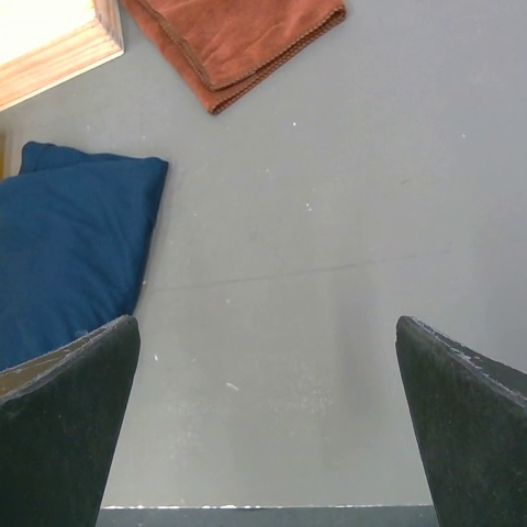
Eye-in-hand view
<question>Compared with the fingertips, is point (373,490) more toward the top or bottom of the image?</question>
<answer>Point (373,490) is closer to the bottom edge than the fingertips.</answer>
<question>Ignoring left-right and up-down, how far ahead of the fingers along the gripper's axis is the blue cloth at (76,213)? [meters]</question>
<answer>Roughly 0.22 m ahead of the tips.</answer>
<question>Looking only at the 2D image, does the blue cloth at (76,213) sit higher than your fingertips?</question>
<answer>Yes.</answer>
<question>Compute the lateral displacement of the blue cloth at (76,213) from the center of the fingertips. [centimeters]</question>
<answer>It's 19 cm left.</answer>
